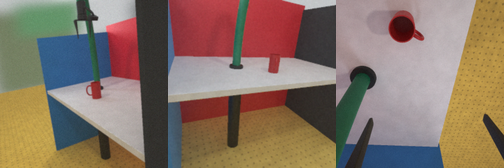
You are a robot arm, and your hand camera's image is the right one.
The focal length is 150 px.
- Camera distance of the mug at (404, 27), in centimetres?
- Approximately 47.9 centimetres.
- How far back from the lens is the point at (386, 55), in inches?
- Roughly 20.7 inches.
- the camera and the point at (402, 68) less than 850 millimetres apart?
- yep
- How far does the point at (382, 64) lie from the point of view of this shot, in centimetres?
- The depth is 54.1 centimetres.
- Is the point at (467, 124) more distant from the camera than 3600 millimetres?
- nope
